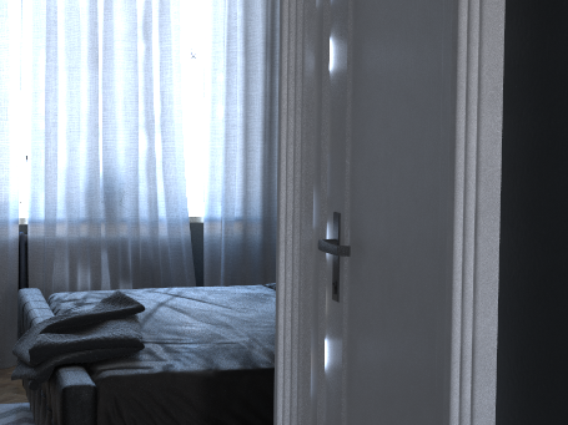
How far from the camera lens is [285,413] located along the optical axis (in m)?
2.78

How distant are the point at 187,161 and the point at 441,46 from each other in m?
4.78

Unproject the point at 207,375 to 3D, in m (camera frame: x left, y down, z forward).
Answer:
(0.25, 0.54, 3.67)

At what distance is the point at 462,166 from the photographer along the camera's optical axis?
6.01 feet

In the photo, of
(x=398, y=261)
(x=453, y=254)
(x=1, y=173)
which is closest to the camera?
(x=453, y=254)

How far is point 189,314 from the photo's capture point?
4.33m

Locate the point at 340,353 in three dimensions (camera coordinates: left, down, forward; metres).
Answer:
(-0.13, 0.33, 2.61)

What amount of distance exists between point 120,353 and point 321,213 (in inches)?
52.8

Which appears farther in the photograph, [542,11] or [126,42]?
[126,42]

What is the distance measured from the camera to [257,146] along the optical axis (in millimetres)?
6444

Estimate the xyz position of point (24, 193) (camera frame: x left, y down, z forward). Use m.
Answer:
(1.54, -0.11, 6.47)

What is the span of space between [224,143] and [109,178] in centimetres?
70

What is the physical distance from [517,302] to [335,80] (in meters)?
0.98

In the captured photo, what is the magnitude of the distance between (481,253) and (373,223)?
0.62 meters

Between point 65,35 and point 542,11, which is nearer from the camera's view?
point 542,11

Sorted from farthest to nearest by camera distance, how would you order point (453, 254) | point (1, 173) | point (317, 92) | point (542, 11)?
point (1, 173) → point (317, 92) → point (453, 254) → point (542, 11)

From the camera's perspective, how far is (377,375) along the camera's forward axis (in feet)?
7.92

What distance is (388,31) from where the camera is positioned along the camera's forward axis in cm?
233

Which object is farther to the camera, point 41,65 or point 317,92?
point 41,65

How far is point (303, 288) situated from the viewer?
8.97 ft

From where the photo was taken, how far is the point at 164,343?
3.93 metres

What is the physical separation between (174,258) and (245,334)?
2276 millimetres

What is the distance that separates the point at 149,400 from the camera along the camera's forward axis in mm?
3608
